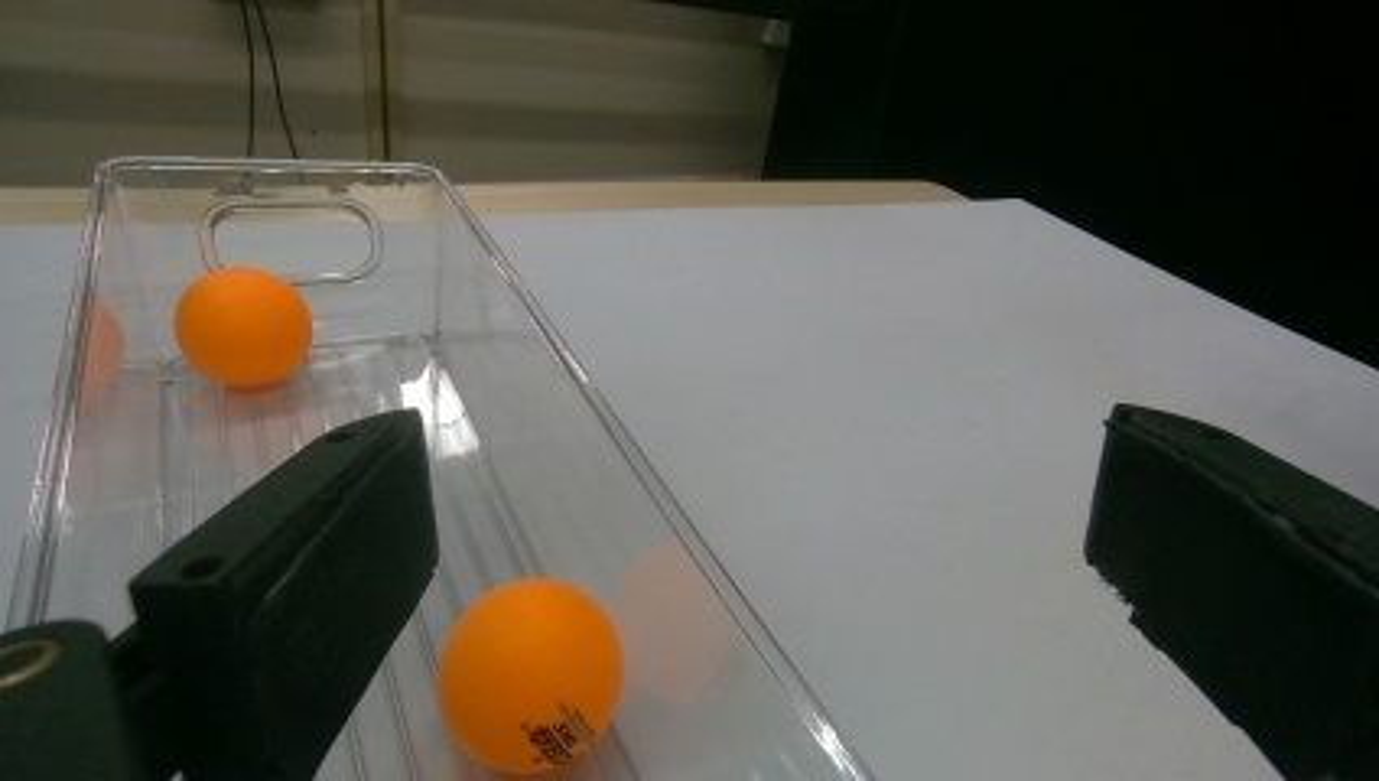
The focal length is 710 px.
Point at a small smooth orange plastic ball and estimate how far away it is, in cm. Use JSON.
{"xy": [528, 681], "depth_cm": 14.2}
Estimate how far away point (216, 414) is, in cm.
23.6
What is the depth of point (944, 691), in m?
0.206
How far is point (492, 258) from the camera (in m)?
0.212
